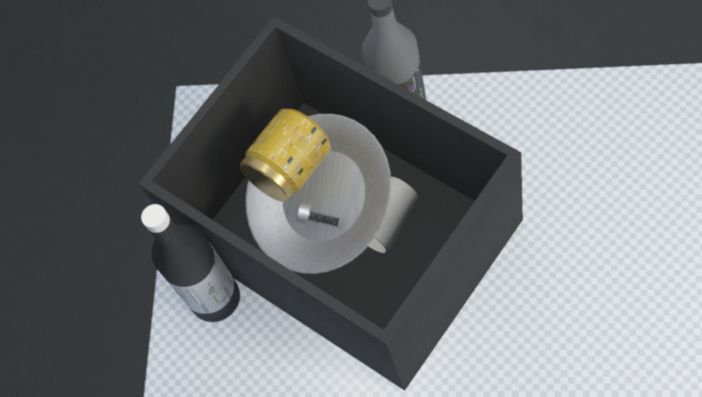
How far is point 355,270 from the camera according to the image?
1.674 metres

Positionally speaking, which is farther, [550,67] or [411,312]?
[550,67]

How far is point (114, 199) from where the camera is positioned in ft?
8.509

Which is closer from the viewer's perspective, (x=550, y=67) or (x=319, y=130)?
(x=319, y=130)

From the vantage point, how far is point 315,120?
162.4 cm

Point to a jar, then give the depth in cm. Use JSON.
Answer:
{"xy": [285, 155], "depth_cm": 153.8}

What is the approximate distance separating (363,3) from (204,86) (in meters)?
0.949

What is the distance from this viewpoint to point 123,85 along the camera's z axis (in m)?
2.713

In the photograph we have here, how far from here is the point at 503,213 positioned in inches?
61.33

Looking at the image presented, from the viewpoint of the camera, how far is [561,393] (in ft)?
5.129

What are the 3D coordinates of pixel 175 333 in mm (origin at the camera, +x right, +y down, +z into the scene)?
(-252, 194, 1677)

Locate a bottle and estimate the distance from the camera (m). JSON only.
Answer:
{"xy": [191, 266], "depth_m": 1.502}

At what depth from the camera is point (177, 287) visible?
1.547 meters

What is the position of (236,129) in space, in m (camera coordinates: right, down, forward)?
(-0.163, -0.098, 1.659)

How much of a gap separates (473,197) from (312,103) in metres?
0.292

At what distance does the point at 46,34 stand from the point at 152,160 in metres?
0.459

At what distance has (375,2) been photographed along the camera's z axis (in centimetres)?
150.0

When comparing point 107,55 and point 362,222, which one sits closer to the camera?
point 362,222

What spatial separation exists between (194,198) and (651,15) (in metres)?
1.351
